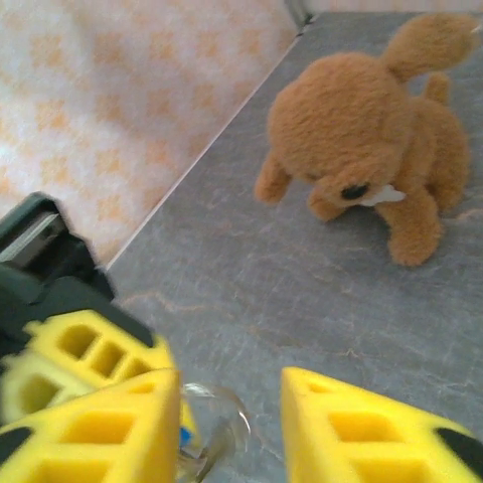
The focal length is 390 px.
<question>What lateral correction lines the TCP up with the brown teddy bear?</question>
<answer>Right by 102 mm</answer>
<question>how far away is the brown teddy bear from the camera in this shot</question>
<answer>293 mm</answer>
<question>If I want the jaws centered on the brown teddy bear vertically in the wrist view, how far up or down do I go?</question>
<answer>Up by 23 mm</answer>
